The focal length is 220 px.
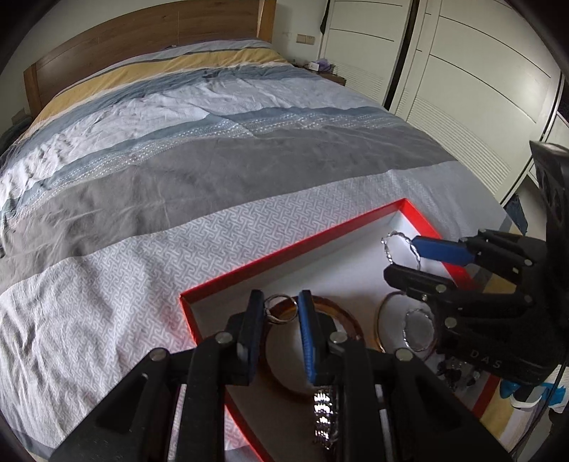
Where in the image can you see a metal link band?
[323, 416]

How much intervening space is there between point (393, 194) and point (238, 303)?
0.220 meters

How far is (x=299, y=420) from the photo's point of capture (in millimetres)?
103

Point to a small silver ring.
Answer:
(280, 308)

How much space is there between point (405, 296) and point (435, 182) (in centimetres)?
22.9

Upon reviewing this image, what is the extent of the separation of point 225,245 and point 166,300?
6.5cm

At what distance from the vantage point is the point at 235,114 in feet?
1.140

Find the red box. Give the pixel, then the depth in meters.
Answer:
[292,248], 0.138 meters

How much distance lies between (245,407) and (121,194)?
0.808 feet

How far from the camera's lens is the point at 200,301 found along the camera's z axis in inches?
4.86

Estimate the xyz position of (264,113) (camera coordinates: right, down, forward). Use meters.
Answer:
(-0.032, -0.237, 0.360)

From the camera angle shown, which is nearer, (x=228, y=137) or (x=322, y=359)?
(x=322, y=359)

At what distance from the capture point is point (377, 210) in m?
0.167

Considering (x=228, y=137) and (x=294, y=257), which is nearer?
(x=294, y=257)

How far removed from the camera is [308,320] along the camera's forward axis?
92mm

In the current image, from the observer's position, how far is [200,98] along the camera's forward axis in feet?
1.361

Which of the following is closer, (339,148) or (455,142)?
(339,148)

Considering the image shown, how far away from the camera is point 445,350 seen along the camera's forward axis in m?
0.074

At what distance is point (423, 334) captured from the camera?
0.144m

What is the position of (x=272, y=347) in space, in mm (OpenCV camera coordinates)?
(-6, 71, 131)
